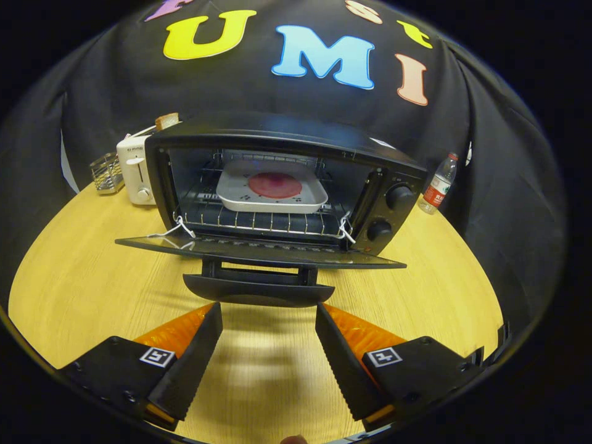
The estimated depth of the spot at (365,338) from the camera is 3.6 inches.
Looking through the camera, the plastic bottle located at (439,184) is about 16.6 inches away.
The camera sees the spot at (394,295) at a depth of 9.7 inches.
Seen from the camera, the spot at (177,296) lies at a depth of 7.4 inches.
The distance from the camera to the spot at (377,95) is 21.1 inches.
The z-distance from the camera to the spot at (274,146) is 5.7 inches.
The spot at (188,102) is at a depth of 18.1 inches.
The distance from the camera to the spot at (312,86) comes out to 20.0 inches.
